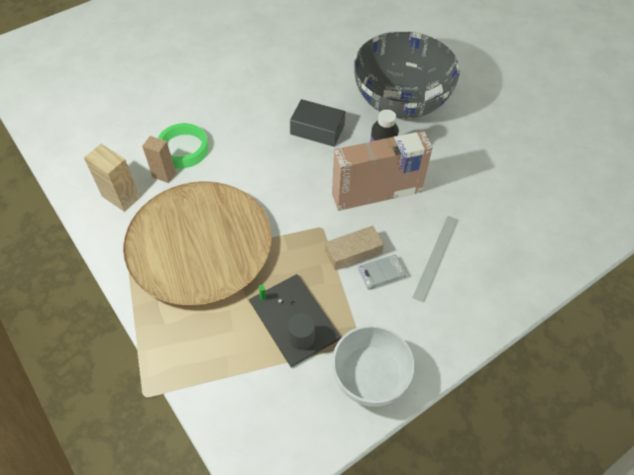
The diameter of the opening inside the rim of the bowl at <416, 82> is 199 millimetres.
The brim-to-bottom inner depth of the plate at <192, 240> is 21 millimetres.
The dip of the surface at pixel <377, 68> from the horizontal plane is 49°.
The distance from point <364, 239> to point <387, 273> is 70 millimetres.
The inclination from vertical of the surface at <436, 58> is 22°.
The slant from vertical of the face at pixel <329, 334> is 90°.
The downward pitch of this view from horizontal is 57°.
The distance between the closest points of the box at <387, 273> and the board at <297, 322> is 86 millimetres.
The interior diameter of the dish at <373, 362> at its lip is 113 millimetres.
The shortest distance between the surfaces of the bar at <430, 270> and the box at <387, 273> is 23 millimetres.
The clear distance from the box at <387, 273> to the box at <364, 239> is 13 millimetres.
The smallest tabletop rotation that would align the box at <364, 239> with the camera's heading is 66°.
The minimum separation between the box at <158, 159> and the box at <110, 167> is 47 millimetres.
